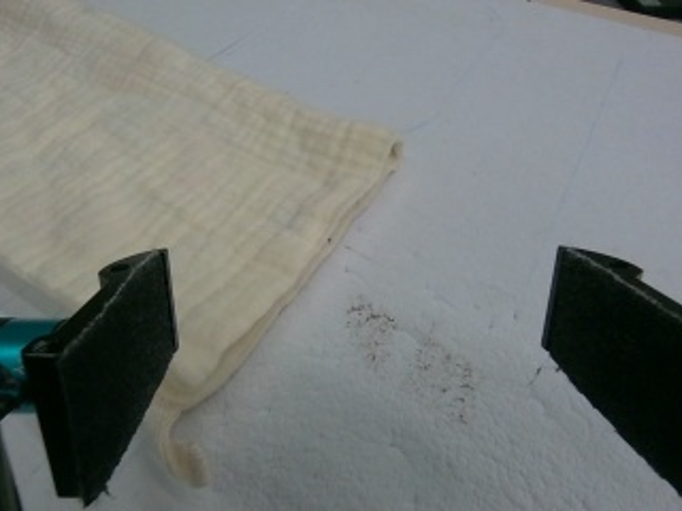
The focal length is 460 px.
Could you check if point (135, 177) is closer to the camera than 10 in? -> Yes.
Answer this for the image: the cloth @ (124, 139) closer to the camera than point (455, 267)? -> No.
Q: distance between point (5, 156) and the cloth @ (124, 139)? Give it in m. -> Approximately 0.056 m.
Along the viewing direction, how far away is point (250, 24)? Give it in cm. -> Approximately 29.8 cm.
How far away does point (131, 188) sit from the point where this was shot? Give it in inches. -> Approximately 7.8 in.
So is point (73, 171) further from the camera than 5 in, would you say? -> Yes.
